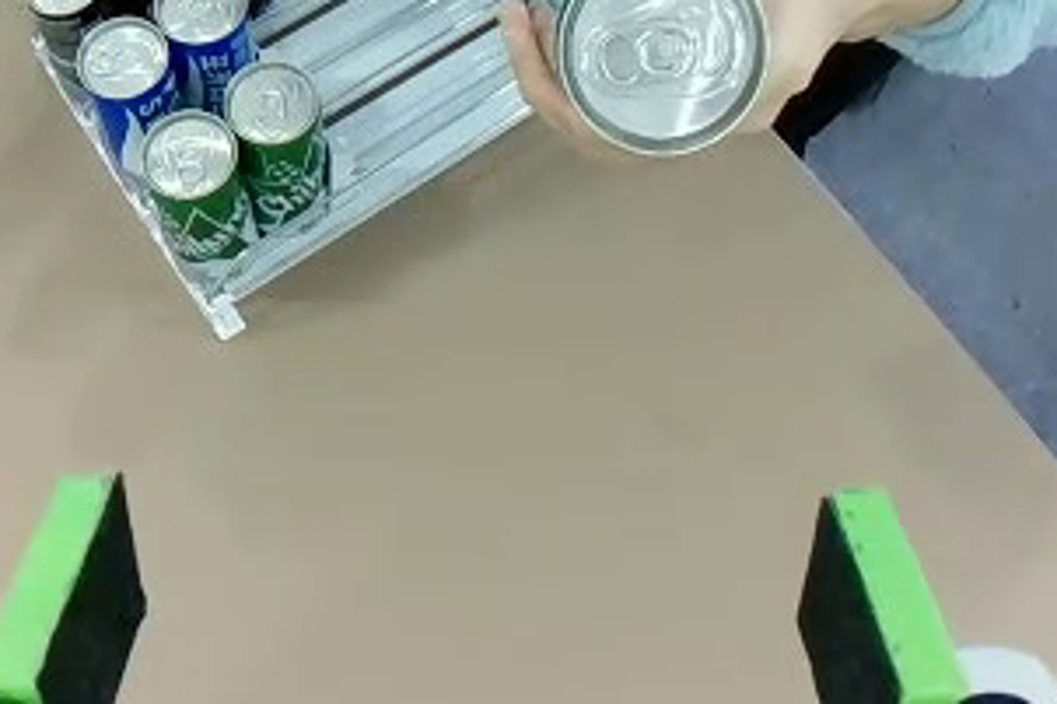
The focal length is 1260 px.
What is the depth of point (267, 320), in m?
0.76
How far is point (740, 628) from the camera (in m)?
0.69
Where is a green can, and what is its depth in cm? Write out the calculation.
Location: (190, 159)
Opposite edges: (150, 198), (239, 179)
Apparent size = sqrt((239 - 150)**2 + (198 - 179)**2) = 91 px
Real size ~ 4.8 cm
Distance from the camera = focal length * real size / apparent size = 1260 * 4.8 / 91 = 66.5 cm
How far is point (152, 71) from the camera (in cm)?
66.8
